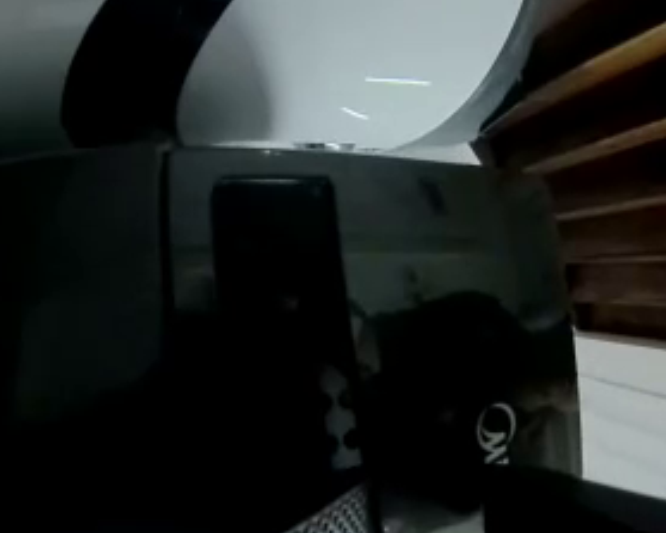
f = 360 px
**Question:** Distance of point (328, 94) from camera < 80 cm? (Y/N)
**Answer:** Y

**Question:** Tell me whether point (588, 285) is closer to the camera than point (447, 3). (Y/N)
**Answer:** N

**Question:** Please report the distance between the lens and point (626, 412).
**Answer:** 163.1 cm

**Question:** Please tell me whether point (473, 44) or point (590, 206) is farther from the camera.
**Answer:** point (590, 206)

